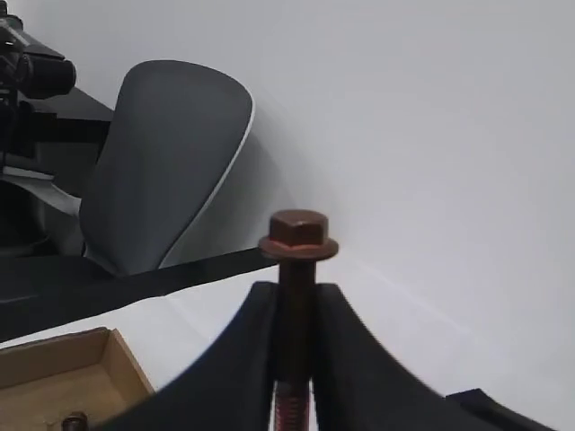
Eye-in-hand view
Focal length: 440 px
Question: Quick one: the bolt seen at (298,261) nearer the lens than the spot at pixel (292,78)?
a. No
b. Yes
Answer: b. Yes

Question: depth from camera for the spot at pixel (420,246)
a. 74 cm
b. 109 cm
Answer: a. 74 cm

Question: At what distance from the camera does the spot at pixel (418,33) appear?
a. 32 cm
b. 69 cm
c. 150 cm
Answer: b. 69 cm

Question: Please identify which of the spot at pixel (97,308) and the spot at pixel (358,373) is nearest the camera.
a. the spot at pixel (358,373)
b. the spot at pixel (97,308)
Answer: a. the spot at pixel (358,373)

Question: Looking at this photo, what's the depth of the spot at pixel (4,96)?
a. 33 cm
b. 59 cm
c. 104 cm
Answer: c. 104 cm

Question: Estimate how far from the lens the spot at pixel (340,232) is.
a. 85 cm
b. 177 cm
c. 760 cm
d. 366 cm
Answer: a. 85 cm

